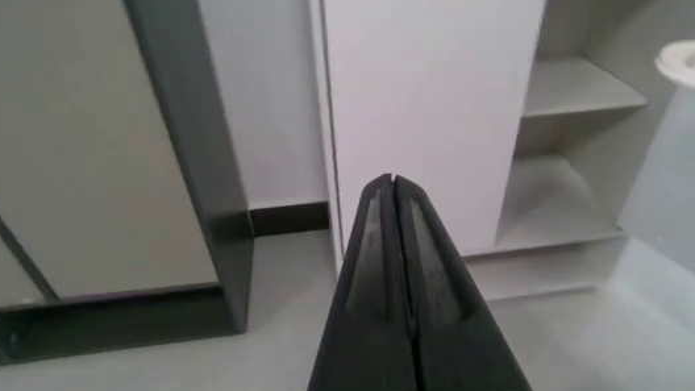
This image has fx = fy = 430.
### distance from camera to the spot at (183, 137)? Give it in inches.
22.4

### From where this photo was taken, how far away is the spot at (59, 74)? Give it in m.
0.486

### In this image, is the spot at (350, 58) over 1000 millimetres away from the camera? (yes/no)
no

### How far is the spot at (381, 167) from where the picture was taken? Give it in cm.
62.0

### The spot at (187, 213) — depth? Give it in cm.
61.9

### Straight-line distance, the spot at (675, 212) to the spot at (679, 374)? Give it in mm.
283

